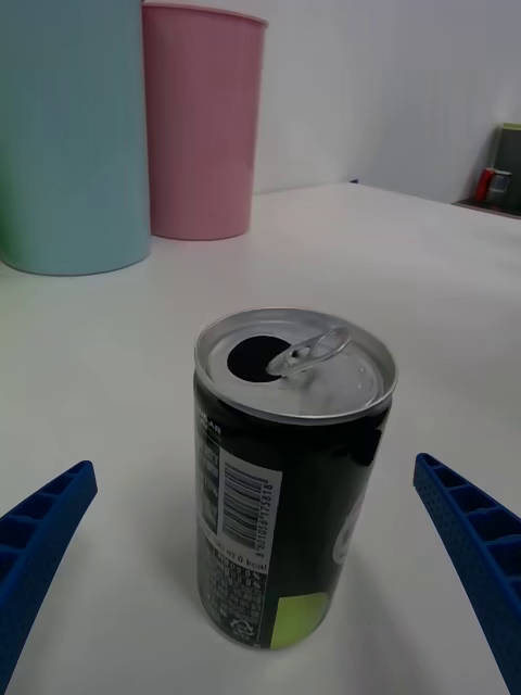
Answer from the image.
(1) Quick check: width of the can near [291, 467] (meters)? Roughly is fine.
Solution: Approximately 0.05 m.
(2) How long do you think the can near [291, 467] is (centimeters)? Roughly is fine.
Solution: Roughly 11 cm.
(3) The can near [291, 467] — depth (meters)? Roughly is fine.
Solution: I'd estimate 0.10 m.
